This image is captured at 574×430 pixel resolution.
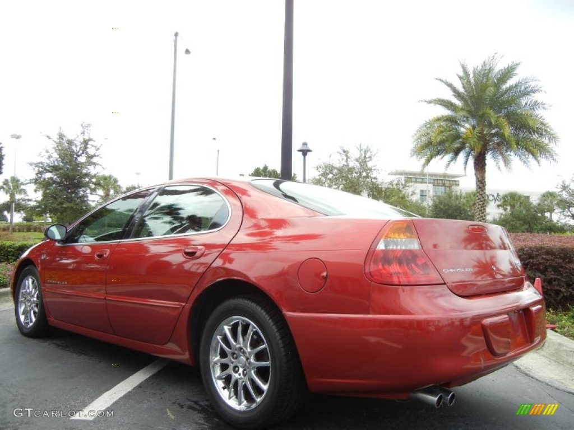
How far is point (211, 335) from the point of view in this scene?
8.93 ft

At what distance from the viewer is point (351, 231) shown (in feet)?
7.61

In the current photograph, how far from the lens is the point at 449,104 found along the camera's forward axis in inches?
777

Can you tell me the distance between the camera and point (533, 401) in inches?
123

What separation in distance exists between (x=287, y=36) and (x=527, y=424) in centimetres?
644

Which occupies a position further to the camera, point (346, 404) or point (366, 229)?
point (346, 404)

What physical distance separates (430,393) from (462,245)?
2.58 feet

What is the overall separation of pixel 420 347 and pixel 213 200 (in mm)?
1710

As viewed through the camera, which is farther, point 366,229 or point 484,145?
point 484,145

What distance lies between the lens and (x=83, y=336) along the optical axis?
457 cm

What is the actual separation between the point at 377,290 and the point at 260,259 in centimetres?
71

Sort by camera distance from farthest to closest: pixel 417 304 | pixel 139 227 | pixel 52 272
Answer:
pixel 52 272
pixel 139 227
pixel 417 304

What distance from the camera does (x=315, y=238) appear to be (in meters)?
2.40

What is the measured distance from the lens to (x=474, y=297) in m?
2.28

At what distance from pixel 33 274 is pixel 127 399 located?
2.22 m

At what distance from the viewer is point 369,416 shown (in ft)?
8.91

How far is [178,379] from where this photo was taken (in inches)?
133

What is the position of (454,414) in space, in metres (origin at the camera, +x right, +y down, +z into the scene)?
(1.06, 1.27, 2.82)

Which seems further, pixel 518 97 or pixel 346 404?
pixel 518 97

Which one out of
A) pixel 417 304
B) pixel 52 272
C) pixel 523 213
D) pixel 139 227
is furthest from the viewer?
pixel 523 213

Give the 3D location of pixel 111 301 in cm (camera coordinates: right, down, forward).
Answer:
(-133, 66, 336)

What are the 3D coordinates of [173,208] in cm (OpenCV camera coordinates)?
(-85, -5, 333)

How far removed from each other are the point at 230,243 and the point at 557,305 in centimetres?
498
